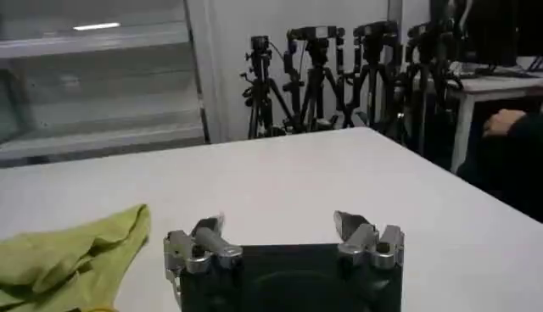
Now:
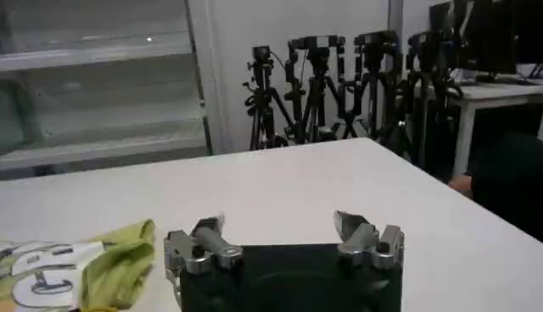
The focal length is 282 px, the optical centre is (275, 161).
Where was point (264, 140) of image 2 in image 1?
[262, 131]
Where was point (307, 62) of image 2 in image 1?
[306, 53]
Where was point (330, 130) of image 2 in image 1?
[328, 122]
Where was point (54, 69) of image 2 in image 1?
[48, 58]
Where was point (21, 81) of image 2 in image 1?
[14, 71]
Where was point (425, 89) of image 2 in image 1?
[424, 81]
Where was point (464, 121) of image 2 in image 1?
[463, 113]
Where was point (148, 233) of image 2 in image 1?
[143, 218]
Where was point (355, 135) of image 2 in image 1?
[354, 126]
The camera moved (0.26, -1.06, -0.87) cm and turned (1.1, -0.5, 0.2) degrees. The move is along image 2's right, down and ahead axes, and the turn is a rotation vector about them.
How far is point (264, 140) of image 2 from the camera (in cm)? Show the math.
Match in image 1: (262, 131)
Lens distortion: small
With the camera's turn undone = (262, 131) rotated by (-1.1, 0.5, -0.2) degrees = (264, 137)
Shift in y = 137 - 140 = -3 px, too small to triangulate
Depth by eye ≈ 122.0 cm
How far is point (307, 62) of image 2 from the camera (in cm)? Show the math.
Match in image 1: (306, 53)
Lens distortion: small
With the camera's turn undone = (306, 53) rotated by (-1.1, 0.5, -0.2) degrees = (308, 59)
Shift in y = 59 - 62 = -3 px, too small to triangulate
Depth by eye ≈ 138.8 cm
